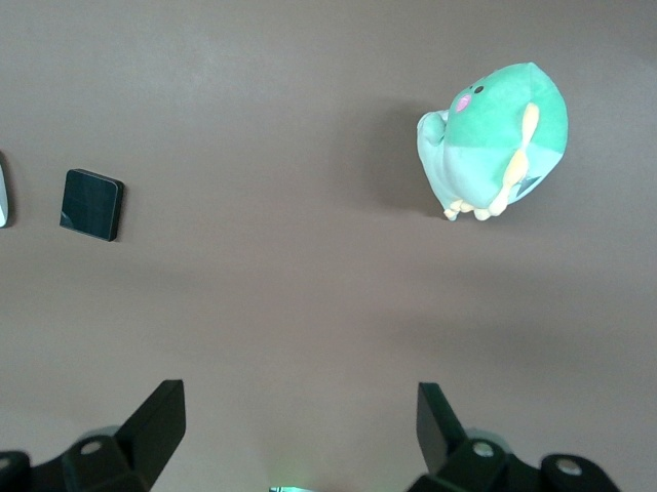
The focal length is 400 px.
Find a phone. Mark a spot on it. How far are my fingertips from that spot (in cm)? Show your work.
Where the fingertips would meet: at (304, 392), depth ≈ 16.4 cm
Phone: at (90, 203), depth ≈ 52.8 cm
Ahead = object depth − fingertip depth = 52.8 − 16.4 = 36.4 cm
Right of the fingertips ≈ -31.1 cm
Down from the fingertips ≈ -11.9 cm
Total distance = √(ahead² + right² + down²) = √(36.4² + (-31.1)² + (-11.9)²) = 49.3 cm
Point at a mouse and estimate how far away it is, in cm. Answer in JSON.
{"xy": [2, 190], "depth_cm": 54.3}
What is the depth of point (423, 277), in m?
0.541
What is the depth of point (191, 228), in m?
0.545
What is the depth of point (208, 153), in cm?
52.0
